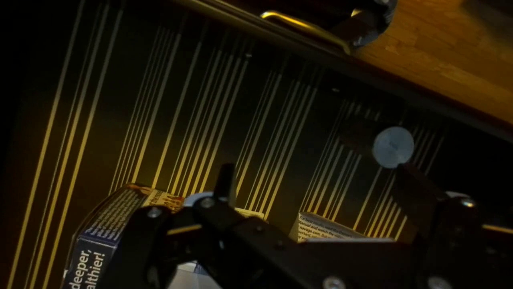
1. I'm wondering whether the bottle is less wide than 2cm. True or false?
false
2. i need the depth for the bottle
about 28.8cm
